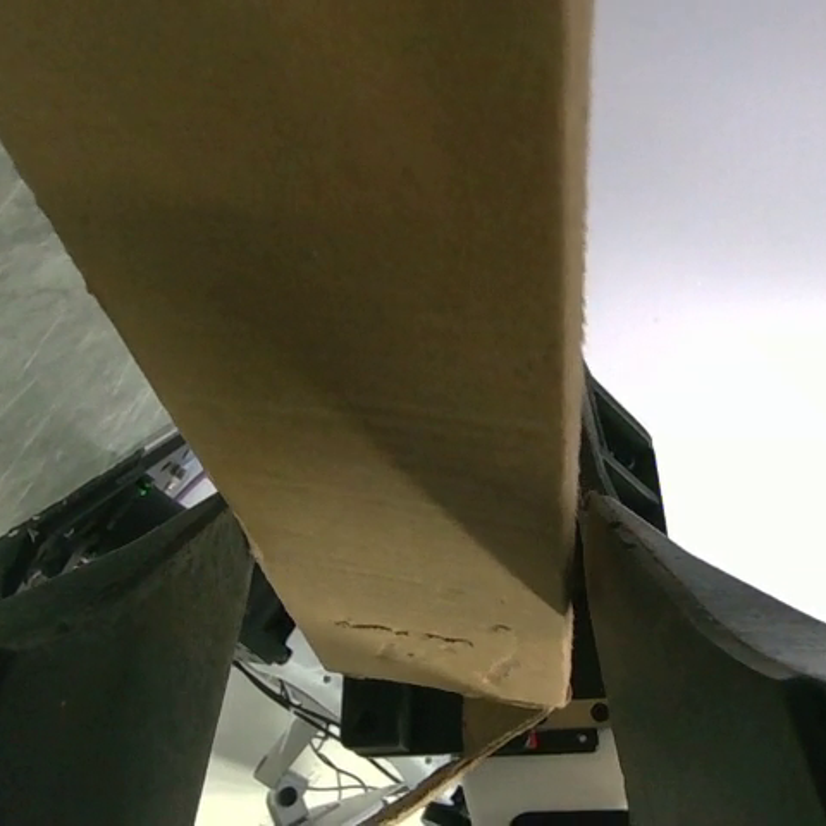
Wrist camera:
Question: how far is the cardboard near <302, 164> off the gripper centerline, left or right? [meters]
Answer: left 0.008

